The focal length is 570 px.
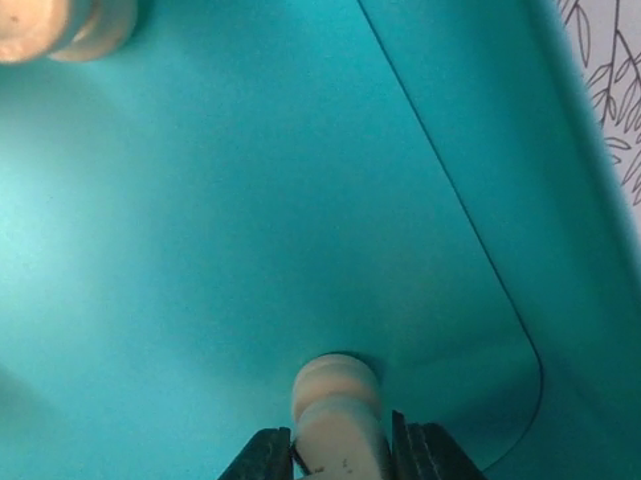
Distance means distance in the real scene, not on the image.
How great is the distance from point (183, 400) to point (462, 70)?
76 mm

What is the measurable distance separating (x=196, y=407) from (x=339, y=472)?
3.4 cm

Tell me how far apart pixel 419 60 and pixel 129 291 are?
0.199 ft

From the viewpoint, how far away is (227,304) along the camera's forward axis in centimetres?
9.9

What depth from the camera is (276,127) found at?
90mm

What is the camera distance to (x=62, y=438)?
104mm

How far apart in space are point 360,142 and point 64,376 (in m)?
0.065

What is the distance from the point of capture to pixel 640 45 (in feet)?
0.318

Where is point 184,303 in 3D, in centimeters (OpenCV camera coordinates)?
(-2.3, 1.1, 9.8)

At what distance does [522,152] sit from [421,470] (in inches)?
2.19

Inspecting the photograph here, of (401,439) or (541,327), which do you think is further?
(541,327)

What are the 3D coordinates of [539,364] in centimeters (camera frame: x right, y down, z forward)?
(4.5, 2.6, 11.5)

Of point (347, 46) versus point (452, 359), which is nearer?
point (347, 46)

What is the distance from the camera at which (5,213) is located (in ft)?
0.291

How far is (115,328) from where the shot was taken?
3.86 inches

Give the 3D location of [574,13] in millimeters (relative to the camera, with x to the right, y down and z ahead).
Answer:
(42, -37, 93)

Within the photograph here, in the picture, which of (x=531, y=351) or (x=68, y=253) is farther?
(x=531, y=351)

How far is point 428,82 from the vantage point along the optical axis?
0.091 metres

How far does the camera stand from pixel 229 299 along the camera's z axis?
0.326 feet

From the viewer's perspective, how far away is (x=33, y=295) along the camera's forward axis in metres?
0.094

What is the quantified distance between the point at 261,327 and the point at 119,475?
1.63 inches
